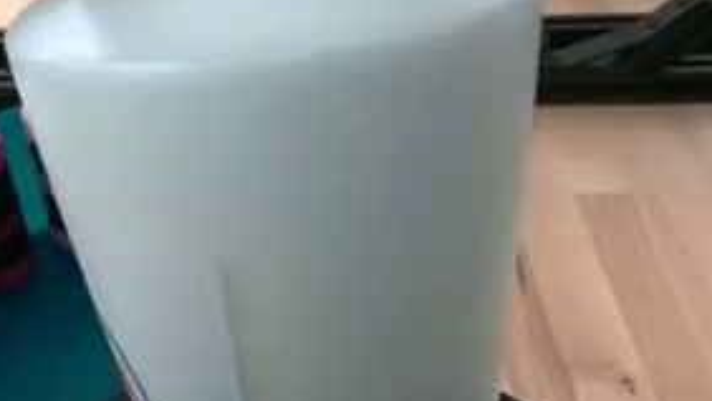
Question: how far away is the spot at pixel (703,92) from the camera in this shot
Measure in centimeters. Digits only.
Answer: 51.6

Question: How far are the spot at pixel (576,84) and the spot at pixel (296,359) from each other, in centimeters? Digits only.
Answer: 46.0

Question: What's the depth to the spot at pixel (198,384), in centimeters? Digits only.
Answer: 7.2

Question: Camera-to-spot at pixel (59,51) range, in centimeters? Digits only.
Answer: 6.3

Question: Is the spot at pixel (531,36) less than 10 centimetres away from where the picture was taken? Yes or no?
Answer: Yes

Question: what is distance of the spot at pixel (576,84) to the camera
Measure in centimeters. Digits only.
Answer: 50.3

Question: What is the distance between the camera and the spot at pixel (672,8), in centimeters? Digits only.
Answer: 48.8

